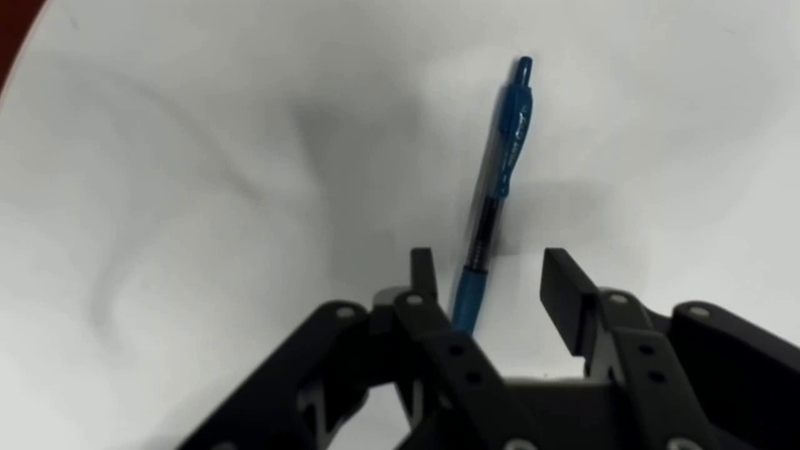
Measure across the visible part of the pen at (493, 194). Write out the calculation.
Actual size: about 1.3 cm
Opposite edges: (475, 190), (505, 197)
Apparent size = sqrt((505 - 475)^2 + (197 - 190)^2) = 31 px
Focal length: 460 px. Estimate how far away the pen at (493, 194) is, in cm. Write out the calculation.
Distance = focal length * actual size / apparent size = 460 * 1.3 / 31 = 19.3 cm
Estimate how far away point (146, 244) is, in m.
0.194
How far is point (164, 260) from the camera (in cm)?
19.5
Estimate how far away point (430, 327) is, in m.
0.110
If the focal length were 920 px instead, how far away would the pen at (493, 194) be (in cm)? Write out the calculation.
Distance = focal length * actual size / apparent size = 920 * 1.3 / 31 = 38.6 cm
